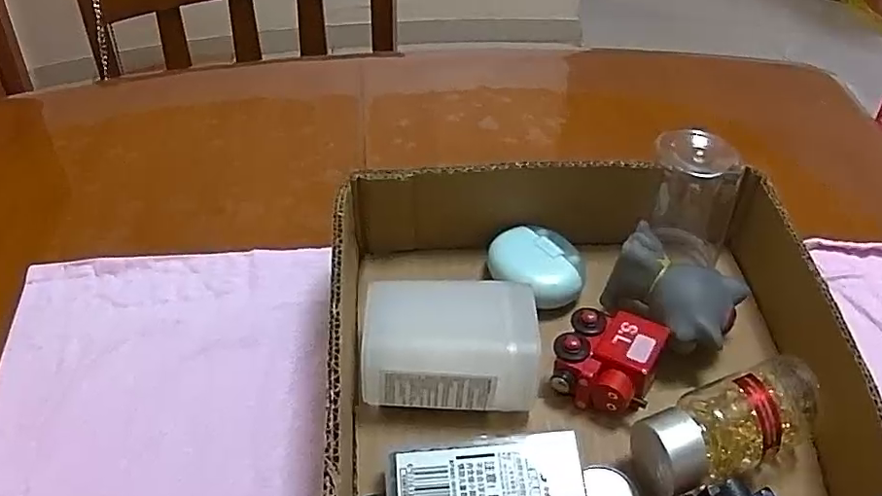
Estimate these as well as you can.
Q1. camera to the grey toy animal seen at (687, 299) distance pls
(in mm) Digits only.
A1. 347

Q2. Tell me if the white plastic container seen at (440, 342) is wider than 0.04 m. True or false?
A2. true

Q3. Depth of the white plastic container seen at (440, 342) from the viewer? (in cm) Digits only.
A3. 32.7

